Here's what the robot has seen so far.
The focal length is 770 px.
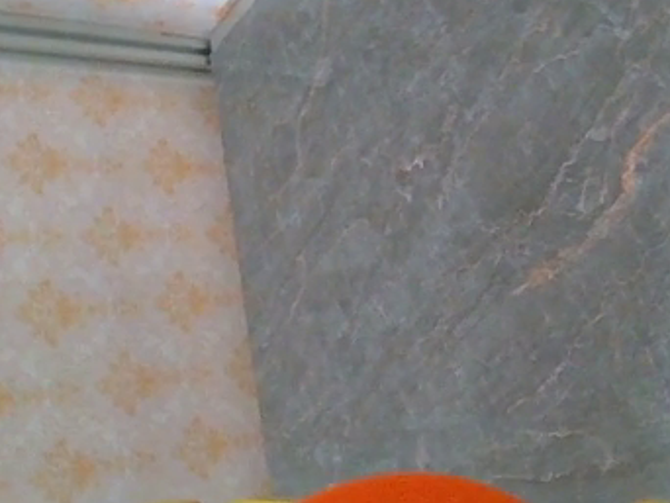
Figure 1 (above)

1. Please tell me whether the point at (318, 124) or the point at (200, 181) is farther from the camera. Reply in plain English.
Of the point at (318, 124) and the point at (200, 181), the camera is farther from the point at (200, 181).
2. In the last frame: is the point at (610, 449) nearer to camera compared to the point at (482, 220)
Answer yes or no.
yes
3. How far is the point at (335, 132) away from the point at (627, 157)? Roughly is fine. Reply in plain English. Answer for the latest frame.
distance from the point at (335, 132) to the point at (627, 157) is roughly 27 cm
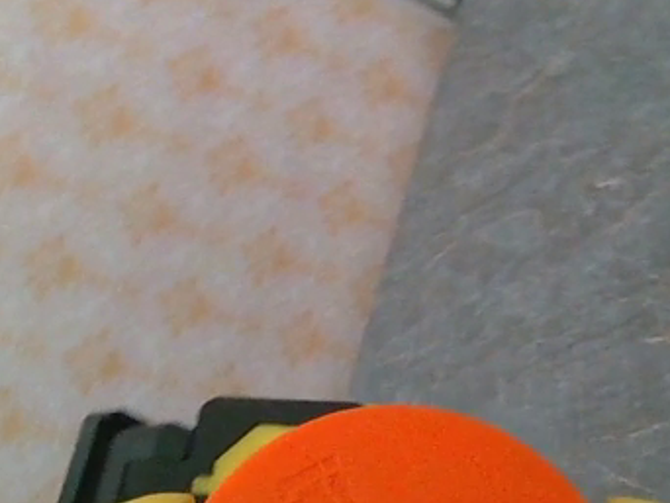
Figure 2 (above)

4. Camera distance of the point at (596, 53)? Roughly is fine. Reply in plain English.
The depth at the point at (596, 53) is 55 cm.
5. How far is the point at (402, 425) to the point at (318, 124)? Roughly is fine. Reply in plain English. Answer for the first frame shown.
A straight line from the point at (402, 425) to the point at (318, 124) would be 24 cm long.
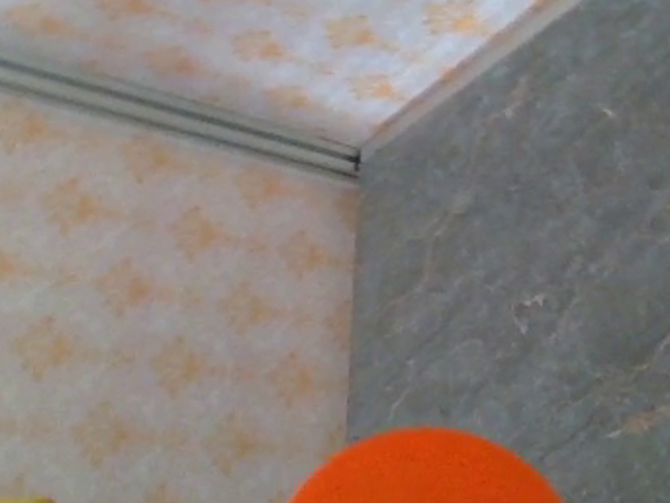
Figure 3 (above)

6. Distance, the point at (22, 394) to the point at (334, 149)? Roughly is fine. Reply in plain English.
The distance separating the point at (22, 394) and the point at (334, 149) is roughly 42 cm.
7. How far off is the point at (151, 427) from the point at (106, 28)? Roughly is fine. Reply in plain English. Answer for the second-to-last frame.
From the point at (106, 28) to the point at (151, 427) it is 62 cm.
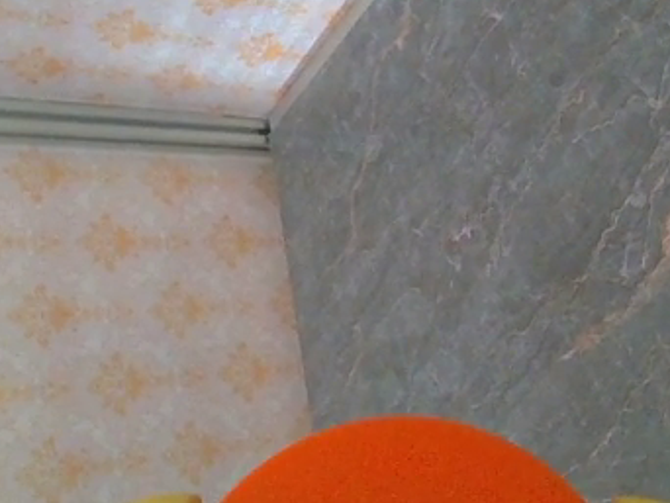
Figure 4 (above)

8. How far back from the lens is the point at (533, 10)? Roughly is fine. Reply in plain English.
Along the camera's viewing axis, the point at (533, 10) is 44 cm out.
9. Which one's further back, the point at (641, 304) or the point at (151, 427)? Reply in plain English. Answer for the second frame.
Of the pair the point at (641, 304) and the point at (151, 427), the one farther out is the point at (641, 304).
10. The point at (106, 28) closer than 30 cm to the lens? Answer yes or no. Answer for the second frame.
no
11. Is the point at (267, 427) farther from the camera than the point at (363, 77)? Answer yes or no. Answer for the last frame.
yes
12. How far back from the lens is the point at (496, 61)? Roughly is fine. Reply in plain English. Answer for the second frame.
Relative to the camera, the point at (496, 61) sits at a depth of 68 cm.
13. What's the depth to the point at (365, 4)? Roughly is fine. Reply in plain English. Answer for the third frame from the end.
In camera coordinates, the point at (365, 4) has a depth of 82 cm.
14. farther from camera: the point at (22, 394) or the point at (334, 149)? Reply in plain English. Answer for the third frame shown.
Depth comparison of the point at (22, 394) and the point at (334, 149): the farther is the point at (334, 149).
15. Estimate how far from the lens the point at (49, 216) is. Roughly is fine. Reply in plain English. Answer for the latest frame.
From where the picture was taken, the point at (49, 216) is about 77 cm away.
